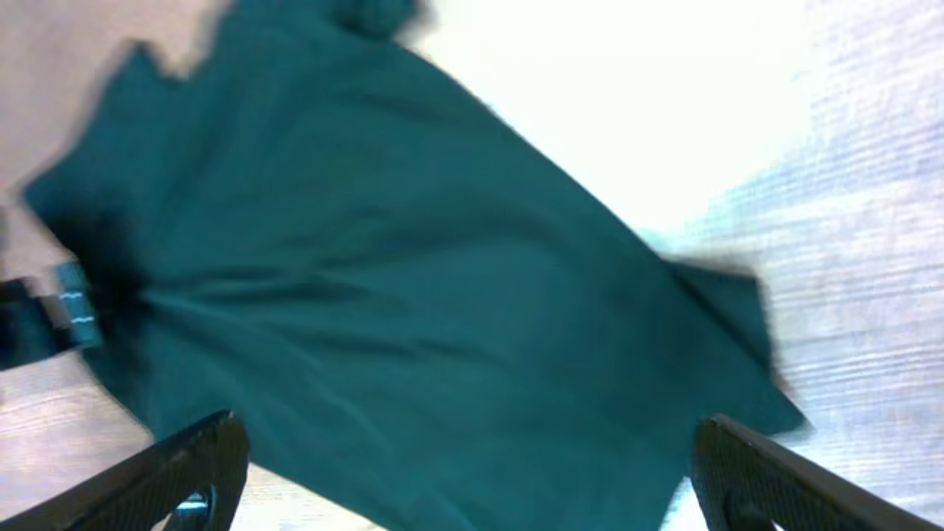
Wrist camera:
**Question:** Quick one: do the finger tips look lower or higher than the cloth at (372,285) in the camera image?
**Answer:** Lower.

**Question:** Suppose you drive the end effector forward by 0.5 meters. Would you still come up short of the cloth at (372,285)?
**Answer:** Nope.

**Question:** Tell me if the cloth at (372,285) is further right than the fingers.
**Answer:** Nope.

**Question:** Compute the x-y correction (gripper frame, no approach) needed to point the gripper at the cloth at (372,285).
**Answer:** Left by 0.075 meters, down by 0.096 meters.

